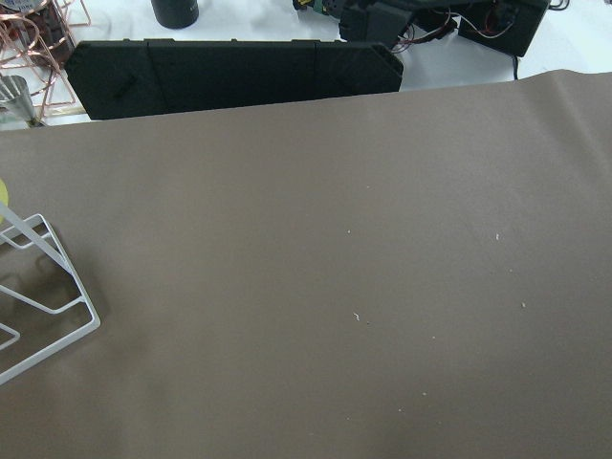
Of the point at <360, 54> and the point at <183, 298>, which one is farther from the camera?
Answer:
the point at <360, 54>
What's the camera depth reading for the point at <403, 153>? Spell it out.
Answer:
forty-eight centimetres
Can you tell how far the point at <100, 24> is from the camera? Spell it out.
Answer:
seventy-one centimetres
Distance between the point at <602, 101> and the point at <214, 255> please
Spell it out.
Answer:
forty-nine centimetres
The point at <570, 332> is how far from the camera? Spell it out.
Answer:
forty centimetres
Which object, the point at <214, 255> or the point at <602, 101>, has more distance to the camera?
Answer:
the point at <602, 101>
